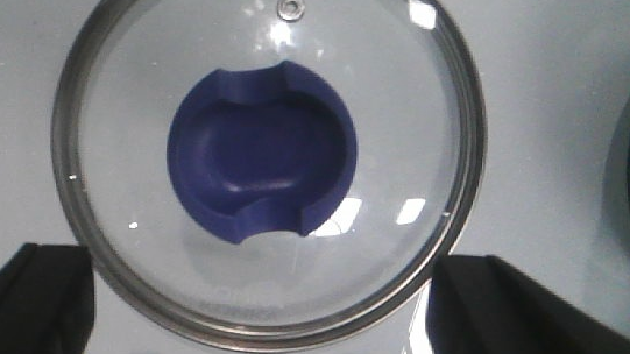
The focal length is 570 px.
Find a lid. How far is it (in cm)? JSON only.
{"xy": [267, 139], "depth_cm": 19.0}
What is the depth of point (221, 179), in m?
0.190
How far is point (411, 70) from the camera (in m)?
0.232
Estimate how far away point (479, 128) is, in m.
0.226
